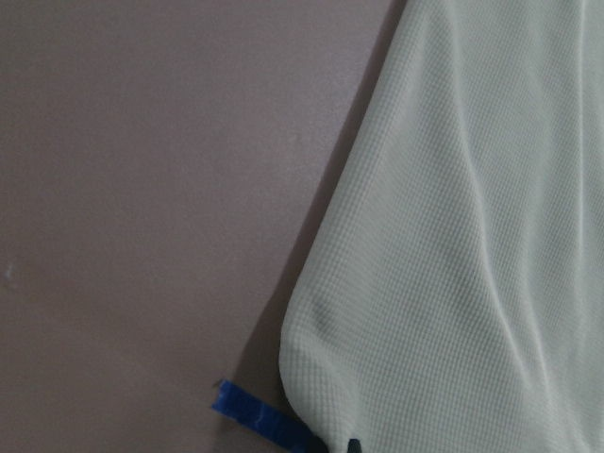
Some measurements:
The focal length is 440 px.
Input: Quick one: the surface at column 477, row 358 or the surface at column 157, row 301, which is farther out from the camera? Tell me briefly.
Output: Farther: the surface at column 477, row 358
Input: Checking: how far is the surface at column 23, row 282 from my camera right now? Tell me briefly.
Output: Approximately 123 mm.
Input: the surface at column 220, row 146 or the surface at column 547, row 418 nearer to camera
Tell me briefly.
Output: The surface at column 220, row 146.
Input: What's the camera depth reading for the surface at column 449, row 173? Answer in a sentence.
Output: The surface at column 449, row 173 sits about 202 mm away.
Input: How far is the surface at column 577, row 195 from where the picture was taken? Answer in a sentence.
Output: The surface at column 577, row 195 sits about 251 mm away.
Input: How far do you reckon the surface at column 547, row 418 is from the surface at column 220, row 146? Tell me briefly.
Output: ~222 mm
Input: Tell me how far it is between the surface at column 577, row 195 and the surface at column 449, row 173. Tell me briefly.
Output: Roughly 102 mm in a straight line.
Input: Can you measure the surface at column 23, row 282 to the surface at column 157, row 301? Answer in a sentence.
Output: I get 37 mm.
